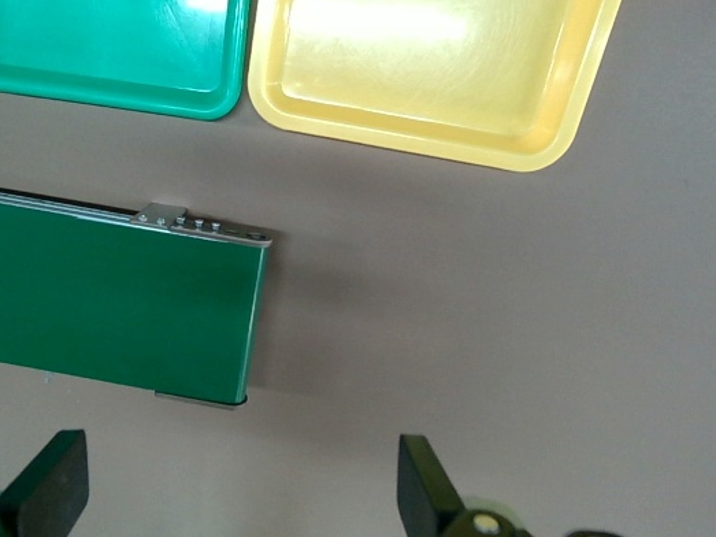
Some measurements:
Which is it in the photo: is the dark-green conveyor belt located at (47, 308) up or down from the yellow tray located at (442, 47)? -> down
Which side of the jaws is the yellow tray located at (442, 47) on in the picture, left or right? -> right
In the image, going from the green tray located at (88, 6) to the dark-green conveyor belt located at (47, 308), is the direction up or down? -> down
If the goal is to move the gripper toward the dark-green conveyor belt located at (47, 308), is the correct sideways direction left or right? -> left
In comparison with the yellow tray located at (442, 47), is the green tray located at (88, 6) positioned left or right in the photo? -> left
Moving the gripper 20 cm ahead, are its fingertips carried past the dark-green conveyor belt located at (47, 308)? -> No
